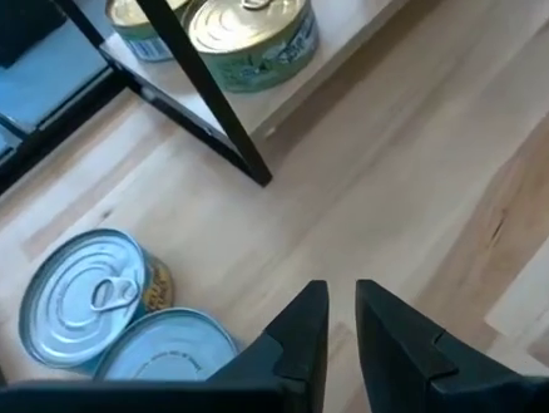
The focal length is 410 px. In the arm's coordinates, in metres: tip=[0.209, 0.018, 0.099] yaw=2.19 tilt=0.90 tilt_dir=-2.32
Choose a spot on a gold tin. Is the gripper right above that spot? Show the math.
Gold tin: at (137, 30)
Where the gripper would land: (385, 378)
Gap right in the picture ≈ -0.150 m
Gap up in the picture ≈ 0.237 m
Picture right, in the arm's axes = (cos(yaw), sin(yaw)) = (cos(2.19), sin(2.19)) = (-0.580, 0.814)
Picture up, in the arm's axes = (-sin(yaw), cos(yaw)) = (-0.814, -0.580)
Move = gap right × picture right + gap up × picture up = -0.150 × (-0.580, 0.814) + 0.237 × (-0.814, -0.580) = (-0.106, -0.260) m
Goal = tip + move = (0.209, 0.018) + (-0.106, -0.260) = (0.103, -0.242) m
Distance to move = √((-0.106)² + (-0.260)²) = 0.281 m
Lined up (within 0.02 m)? 0.281 ≥ 0.02, so no
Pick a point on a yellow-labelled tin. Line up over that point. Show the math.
Yellow-labelled tin: at (253, 35)
Where the gripper would land: (385, 378)
Gap right in the picture ≈ -0.053 m
Gap up in the picture ≈ 0.181 m
Picture right, in the arm's axes = (cos(yaw), sin(yaw)) = (cos(2.19), sin(2.19)) = (-0.580, 0.814)
Picture up, in the arm's axes = (-sin(yaw), cos(yaw)) = (-0.814, -0.580)
Move = gap right × picture right + gap up × picture up = -0.053 × (-0.580, 0.814) + 0.181 × (-0.814, -0.580) = (-0.117, -0.148) m
Goal = tip + move = (0.209, 0.018) + (-0.117, -0.148) = (0.092, -0.130) m
Distance to move = √((-0.117)² + (-0.148)²) = 0.189 m
Lined up before moving (within 0.02 m)? 0.189 ≥ 0.02, so no
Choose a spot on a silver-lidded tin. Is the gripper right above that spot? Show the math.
Silver-lidded tin: at (100, 283)
Where the gripper would land: (385, 378)
Gap right in the picture ≈ -0.160 m
Gap up in the picture ≈ 0.056 m
Picture right, in the arm's axes = (cos(yaw), sin(yaw)) = (cos(2.19), sin(2.19)) = (-0.580, 0.814)
Picture up, in the arm's axes = (-sin(yaw), cos(yaw)) = (-0.814, -0.580)
Move = gap right × picture right + gap up × picture up = -0.160 × (-0.580, 0.814) + 0.056 × (-0.814, -0.580) = (0.047, -0.163) m
Goal = tip + move = (0.209, 0.018) + (0.047, -0.163) = (0.256, -0.145) m
Distance to move = √(0.047² + (-0.163)²) = 0.170 m
Lined up (within 0.02 m)? 0.170 ≥ 0.02, so no
